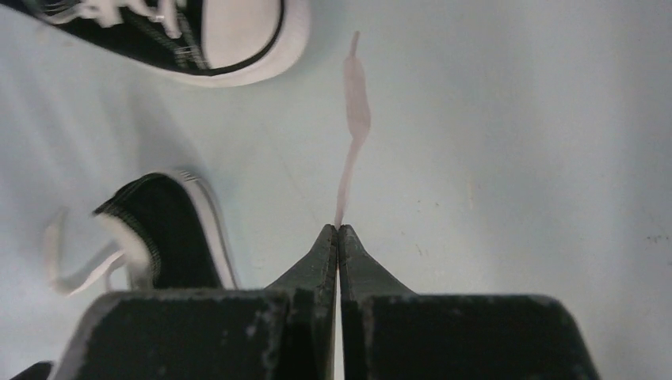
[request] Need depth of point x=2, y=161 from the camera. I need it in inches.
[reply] 12 inches
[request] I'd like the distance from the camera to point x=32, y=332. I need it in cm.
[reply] 36 centimetres
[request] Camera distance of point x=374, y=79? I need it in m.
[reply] 0.23 metres
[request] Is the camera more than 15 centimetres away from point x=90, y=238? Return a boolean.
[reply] True
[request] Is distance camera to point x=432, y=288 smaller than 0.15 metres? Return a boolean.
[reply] False
